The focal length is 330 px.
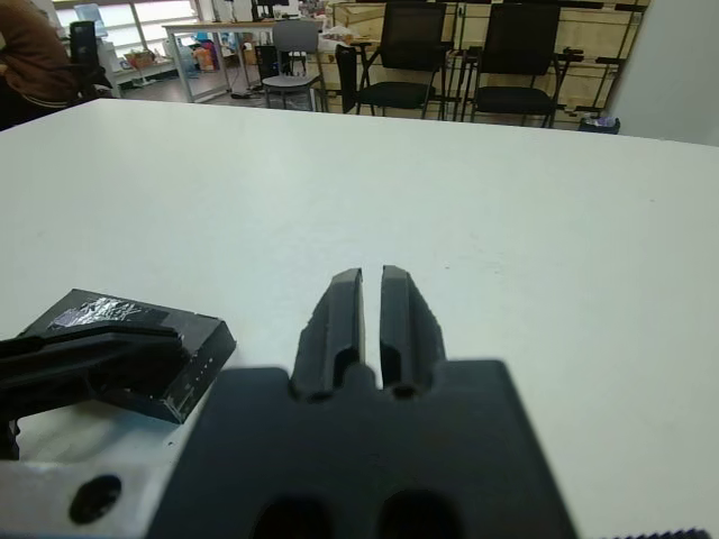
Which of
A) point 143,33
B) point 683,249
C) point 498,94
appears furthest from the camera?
point 143,33

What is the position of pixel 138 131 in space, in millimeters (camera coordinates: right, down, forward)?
(-375, -253, 533)

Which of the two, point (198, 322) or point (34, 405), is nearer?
point (34, 405)

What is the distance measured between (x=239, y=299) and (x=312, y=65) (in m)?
2.664

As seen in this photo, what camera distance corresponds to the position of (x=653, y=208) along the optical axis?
1.173ft

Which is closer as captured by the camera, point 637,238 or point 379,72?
point 637,238

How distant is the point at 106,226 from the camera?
0.320 m

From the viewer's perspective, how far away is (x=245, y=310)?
23.3cm

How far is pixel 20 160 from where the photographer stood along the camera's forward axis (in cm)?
45.9

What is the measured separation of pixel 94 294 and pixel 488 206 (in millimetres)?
345

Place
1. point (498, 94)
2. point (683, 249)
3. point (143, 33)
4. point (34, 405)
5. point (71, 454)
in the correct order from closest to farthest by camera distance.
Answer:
point (34, 405), point (71, 454), point (683, 249), point (498, 94), point (143, 33)

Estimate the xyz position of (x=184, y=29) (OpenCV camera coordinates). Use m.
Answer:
(-1.542, -2.144, 2.713)

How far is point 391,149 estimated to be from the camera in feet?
1.551

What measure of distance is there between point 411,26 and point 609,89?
130.0 cm

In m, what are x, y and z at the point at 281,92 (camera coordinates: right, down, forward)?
(-0.564, -1.233, 2.096)

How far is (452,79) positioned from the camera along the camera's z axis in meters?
2.084

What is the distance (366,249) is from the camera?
0.291 meters

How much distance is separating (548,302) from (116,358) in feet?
0.861

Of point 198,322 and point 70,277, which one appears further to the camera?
point 70,277

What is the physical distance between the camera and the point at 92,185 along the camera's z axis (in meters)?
0.388

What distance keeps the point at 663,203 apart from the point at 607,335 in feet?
0.853

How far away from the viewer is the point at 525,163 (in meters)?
0.442

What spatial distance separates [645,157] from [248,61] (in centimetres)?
392.6
